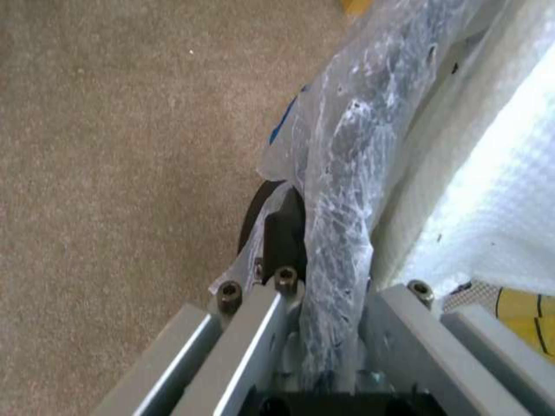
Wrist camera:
The vector from the liner at (x=341, y=190) to the spot at pixel (x=340, y=141) has a length of 13 mm.
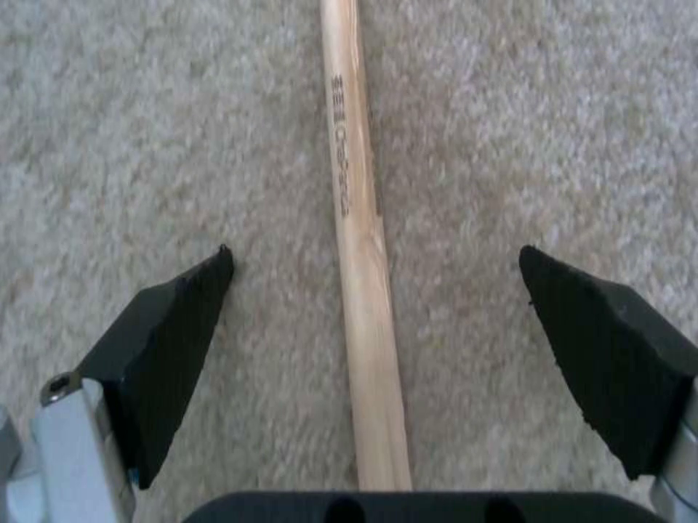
The vector from the spot at pixel (x=668, y=132) to the wooden stick at (x=362, y=240) has a length of 130 mm.
